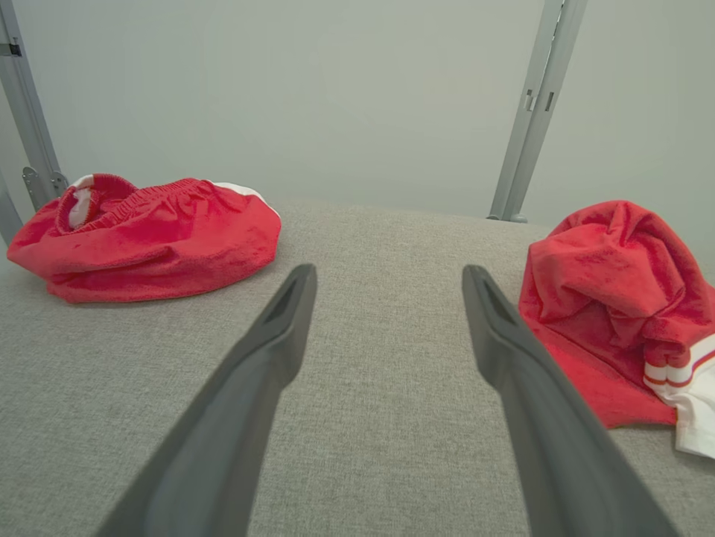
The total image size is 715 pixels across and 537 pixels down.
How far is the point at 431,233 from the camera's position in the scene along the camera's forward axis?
0.407 metres

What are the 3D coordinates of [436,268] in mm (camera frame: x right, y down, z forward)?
(75, 0, 341)

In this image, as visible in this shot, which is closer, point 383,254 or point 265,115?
point 383,254

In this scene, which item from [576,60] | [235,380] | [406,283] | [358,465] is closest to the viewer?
[235,380]

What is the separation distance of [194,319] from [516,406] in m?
0.251

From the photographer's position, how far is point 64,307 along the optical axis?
11.01 inches

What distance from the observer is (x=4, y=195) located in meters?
0.721

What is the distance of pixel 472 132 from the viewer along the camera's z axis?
27.86 inches

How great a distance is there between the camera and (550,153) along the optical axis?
0.723 meters

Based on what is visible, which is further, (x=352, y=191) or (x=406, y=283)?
(x=352, y=191)

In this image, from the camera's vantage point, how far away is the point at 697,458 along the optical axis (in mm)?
198

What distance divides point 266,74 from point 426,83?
30.4 centimetres

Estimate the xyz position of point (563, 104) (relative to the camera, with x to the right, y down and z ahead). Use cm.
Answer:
(40.1, -31.9, 67.1)

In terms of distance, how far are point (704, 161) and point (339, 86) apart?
0.767 meters

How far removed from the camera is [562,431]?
59mm

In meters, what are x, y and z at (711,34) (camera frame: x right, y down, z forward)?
(0.635, -0.420, 0.573)

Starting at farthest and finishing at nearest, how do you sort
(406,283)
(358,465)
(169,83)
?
(169,83)
(406,283)
(358,465)

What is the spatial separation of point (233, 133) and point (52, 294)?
54.9 centimetres

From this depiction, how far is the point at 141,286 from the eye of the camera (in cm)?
27.6

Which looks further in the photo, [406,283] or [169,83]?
[169,83]

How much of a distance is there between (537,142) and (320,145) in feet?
1.458

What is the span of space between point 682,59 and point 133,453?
0.952 metres

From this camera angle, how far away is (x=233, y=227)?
30.5cm
